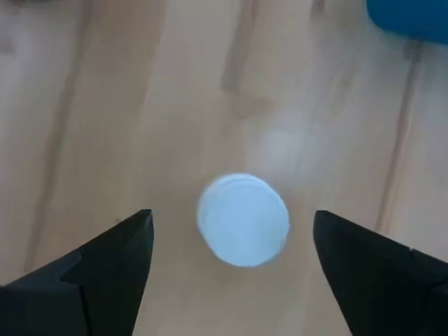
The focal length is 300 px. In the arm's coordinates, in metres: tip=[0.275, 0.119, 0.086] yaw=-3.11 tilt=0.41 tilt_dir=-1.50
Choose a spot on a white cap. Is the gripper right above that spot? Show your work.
White cap: pixel (244, 224)
Spot straight below the gripper: (233, 219)
Error right in the image ~ 0.005 m
Error up in the image ~ -0.002 m
Image right, in the arm's axes = (cos(yaw), sin(yaw)) = (cos(-3.11), sin(-3.11)) = (-1.000, -0.032)
Image up, in the arm's axes = (-sin(yaw), cos(yaw)) = (0.032, -1.000)
Move = error right * image right + error up * image up = 0.005 * (-1.000, -0.032) + (-0.002) * (0.032, -1.000) = (-0.005, 0.002) m
Goal = tip + move = (0.275, 0.119) + (-0.005, 0.002) = (0.270, 0.121) m
Length of the move = sqrt((-0.005)**2 + 0.002**2) = 0.005 m
Lined up (within 0.02 m)? 0.005 < 0.02, so yes
